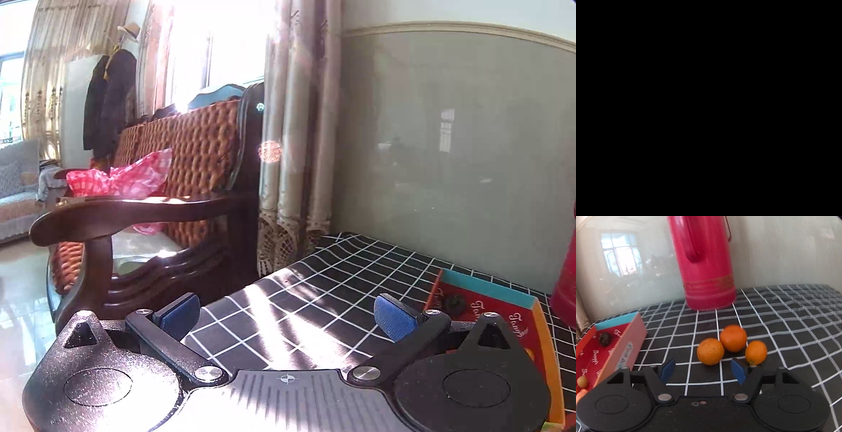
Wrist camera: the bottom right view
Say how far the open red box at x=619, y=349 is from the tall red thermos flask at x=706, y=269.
Roughly 24.0 cm.
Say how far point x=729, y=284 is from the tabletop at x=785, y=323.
Roughly 16.6 cm.
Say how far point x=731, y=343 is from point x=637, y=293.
Roughly 43.6 cm.
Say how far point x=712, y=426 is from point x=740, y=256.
Roughly 45.0 cm.
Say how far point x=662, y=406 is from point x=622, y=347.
Roughly 17.4 cm.
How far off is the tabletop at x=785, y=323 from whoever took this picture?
Roughly 23.2 cm.
